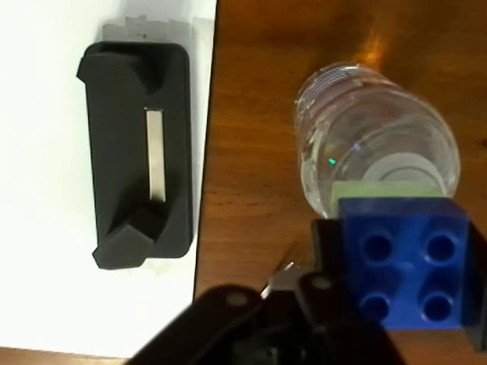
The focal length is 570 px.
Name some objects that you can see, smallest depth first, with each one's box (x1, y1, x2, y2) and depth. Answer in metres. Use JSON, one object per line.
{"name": "clear plastic bottle", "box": [294, 63, 460, 218], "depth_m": 0.212}
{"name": "black plastic holder", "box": [77, 42, 194, 270], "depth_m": 0.314}

